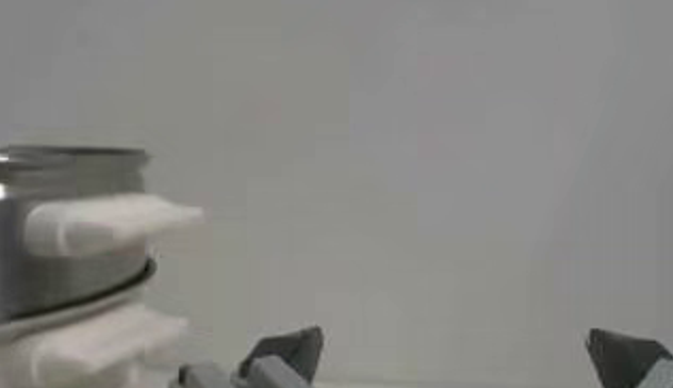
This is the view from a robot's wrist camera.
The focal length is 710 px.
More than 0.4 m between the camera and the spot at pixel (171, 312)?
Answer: yes
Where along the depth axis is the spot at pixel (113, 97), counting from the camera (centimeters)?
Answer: The depth is 72.3 cm.
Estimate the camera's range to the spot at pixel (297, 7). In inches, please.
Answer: 26.3 in.
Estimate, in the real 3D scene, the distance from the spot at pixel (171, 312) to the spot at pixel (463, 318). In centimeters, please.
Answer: Just about 28.9 cm.
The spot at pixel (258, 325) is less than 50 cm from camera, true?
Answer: no
